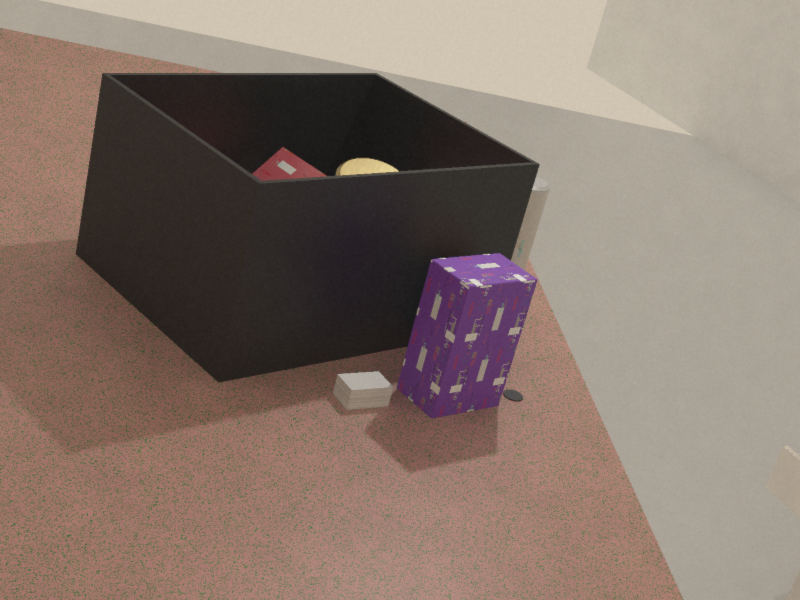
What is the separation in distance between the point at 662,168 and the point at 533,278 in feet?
14.893

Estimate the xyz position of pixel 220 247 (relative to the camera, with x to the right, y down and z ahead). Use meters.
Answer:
(-0.178, -0.052, 1.304)

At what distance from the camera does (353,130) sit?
5.612 feet

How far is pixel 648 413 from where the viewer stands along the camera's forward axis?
3.578 metres

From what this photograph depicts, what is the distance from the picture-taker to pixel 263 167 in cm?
157.7

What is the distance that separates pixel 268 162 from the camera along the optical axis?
1580 millimetres

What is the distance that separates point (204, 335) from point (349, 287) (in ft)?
0.536

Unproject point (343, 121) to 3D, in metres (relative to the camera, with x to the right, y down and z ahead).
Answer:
(-0.073, -0.230, 1.691)

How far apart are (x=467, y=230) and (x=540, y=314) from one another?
0.246 m

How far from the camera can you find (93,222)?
148.2 centimetres

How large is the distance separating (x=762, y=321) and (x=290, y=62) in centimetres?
251.7

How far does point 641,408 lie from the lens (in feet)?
11.796

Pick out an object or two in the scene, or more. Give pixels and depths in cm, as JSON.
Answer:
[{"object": "box", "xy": [465, 333], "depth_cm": 133.8}]

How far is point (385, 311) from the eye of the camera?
145.5 centimetres

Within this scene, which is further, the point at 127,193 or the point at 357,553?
the point at 127,193

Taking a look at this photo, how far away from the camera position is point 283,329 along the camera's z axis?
1.360m

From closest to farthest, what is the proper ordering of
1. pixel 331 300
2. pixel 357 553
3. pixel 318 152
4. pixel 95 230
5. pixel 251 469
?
pixel 357 553 → pixel 251 469 → pixel 331 300 → pixel 95 230 → pixel 318 152

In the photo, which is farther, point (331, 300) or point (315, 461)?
point (331, 300)
